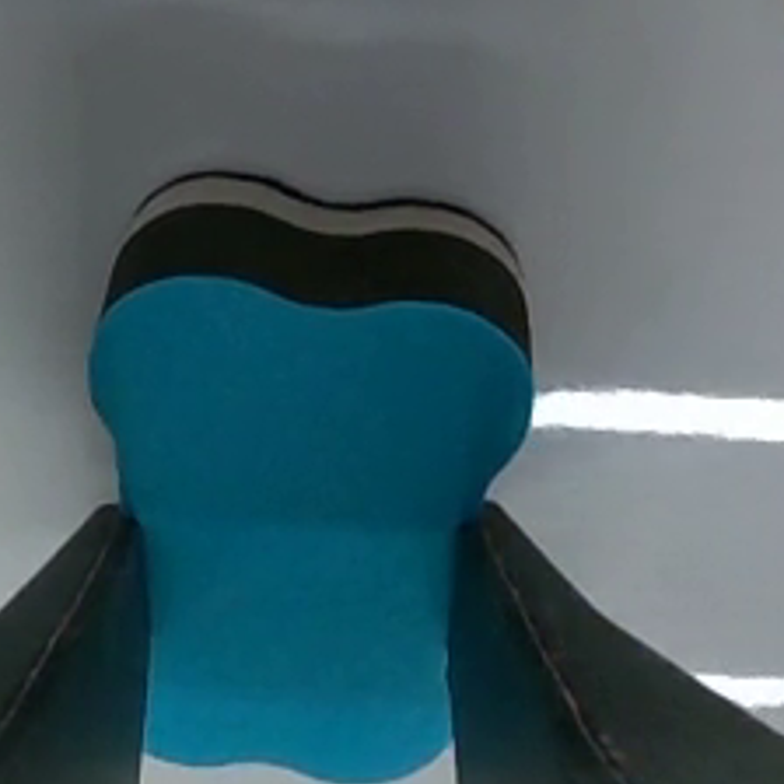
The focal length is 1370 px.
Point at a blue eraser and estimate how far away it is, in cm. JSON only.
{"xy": [309, 498], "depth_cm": 14.3}
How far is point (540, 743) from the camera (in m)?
0.086
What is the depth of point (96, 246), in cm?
14.6
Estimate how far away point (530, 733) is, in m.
0.090
